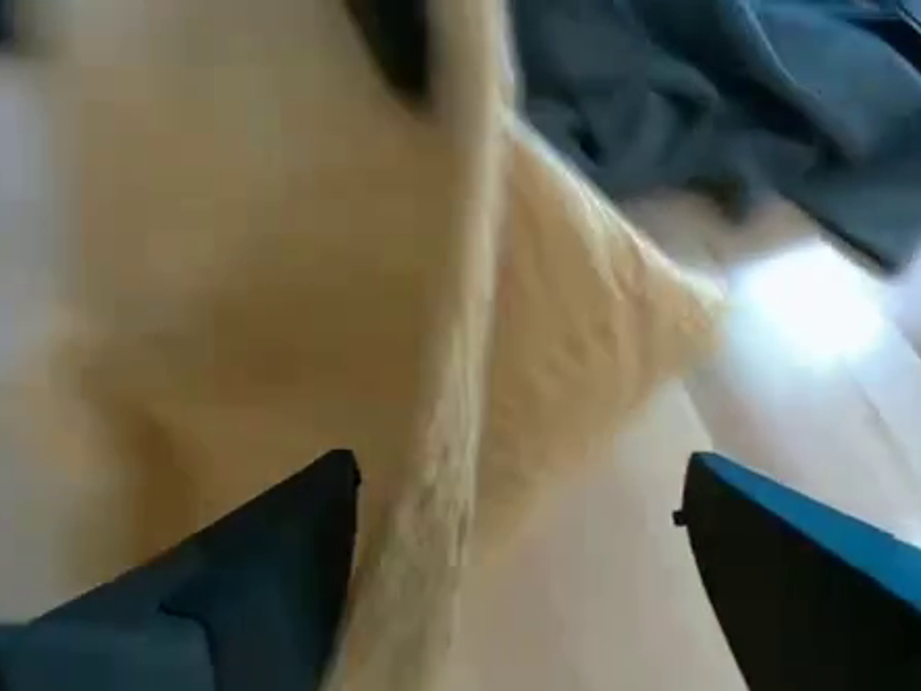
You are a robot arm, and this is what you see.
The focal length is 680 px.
(1) You're trying to reach the grey cloth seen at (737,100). Move left or right?
Solution: right
(2) In gripper-forward terms, how far away is the grey cloth from the tips? Use centimeters. Digits only.
Solution: 31.5
